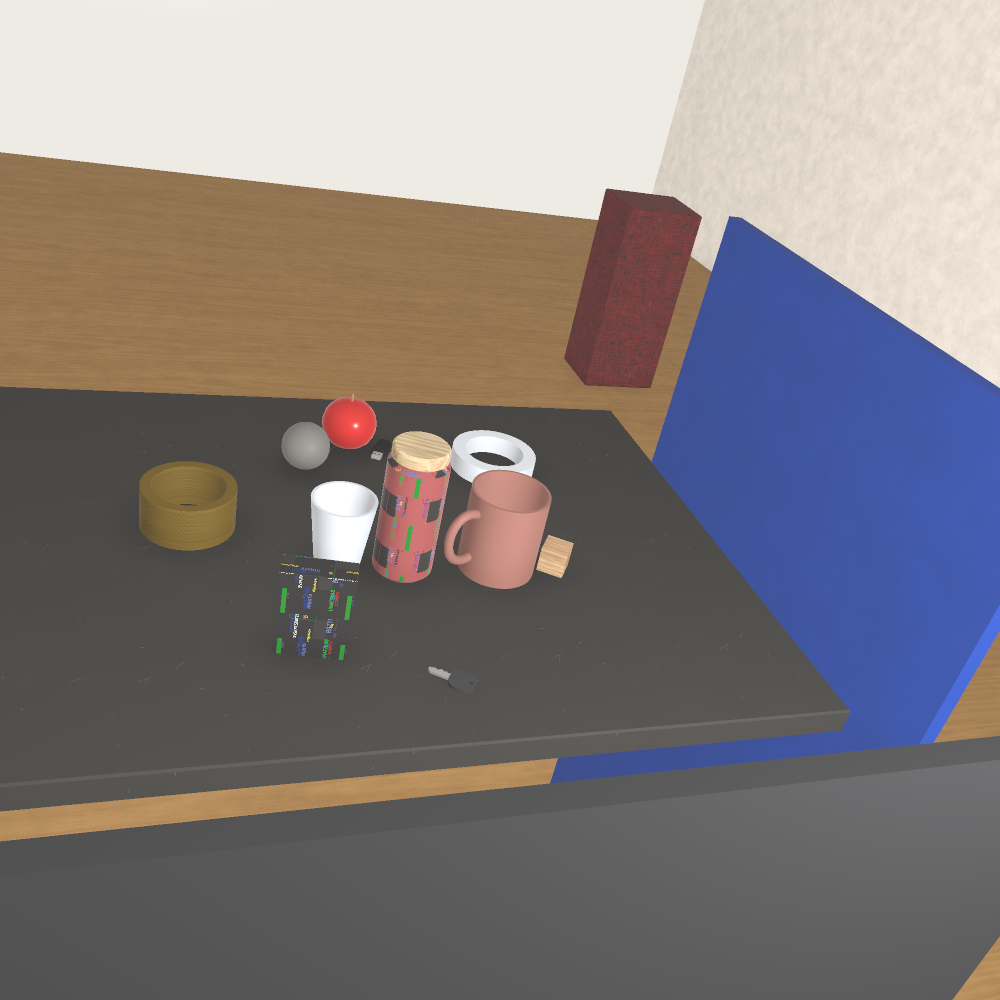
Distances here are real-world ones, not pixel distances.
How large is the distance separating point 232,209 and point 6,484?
398.5 cm

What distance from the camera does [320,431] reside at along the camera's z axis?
1.152 meters

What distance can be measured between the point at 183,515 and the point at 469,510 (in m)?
0.286

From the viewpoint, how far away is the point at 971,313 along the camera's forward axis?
376.8 cm

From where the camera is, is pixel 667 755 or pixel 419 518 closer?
pixel 419 518

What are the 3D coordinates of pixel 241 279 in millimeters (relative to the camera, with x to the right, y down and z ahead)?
(-1048, -894, 3958)

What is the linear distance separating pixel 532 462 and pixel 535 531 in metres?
0.241

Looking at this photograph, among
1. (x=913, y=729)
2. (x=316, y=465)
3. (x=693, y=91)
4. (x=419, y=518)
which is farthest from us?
(x=693, y=91)

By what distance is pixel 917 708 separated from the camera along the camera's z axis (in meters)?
1.040

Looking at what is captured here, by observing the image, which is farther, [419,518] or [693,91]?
[693,91]

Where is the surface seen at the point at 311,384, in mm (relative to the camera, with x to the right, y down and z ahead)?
(-634, -389, 3285)

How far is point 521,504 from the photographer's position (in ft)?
3.547

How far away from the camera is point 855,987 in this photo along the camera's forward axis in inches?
31.42

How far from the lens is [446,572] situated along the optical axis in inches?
41.38

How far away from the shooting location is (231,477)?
1039mm

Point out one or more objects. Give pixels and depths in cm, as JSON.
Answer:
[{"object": "jar", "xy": [411, 506], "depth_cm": 96.4}, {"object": "plug", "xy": [380, 449], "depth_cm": 123.3}]

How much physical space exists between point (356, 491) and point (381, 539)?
59mm

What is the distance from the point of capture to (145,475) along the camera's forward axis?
101.1 centimetres
